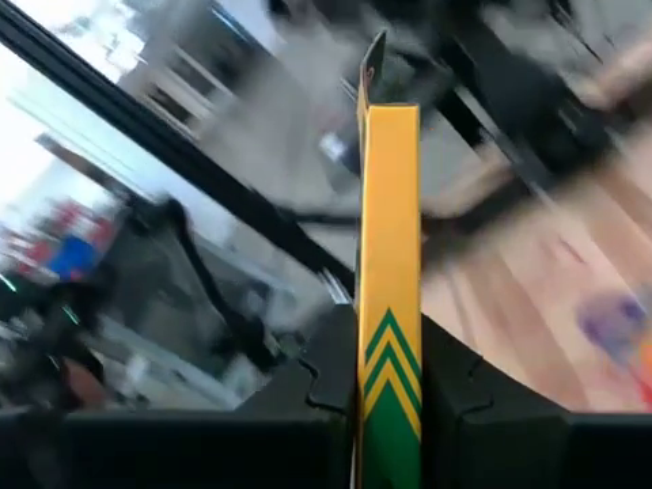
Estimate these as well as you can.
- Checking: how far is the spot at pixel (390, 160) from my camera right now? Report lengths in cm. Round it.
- 8 centimetres.
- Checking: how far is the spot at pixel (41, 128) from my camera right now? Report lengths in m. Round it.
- 3.36 metres.
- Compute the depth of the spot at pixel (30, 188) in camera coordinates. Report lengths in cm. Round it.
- 342 centimetres.
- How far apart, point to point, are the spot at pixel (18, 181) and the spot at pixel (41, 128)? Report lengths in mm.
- 445 millimetres.
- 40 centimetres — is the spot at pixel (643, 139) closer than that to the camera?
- No.
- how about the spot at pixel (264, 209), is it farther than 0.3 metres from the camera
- Yes.
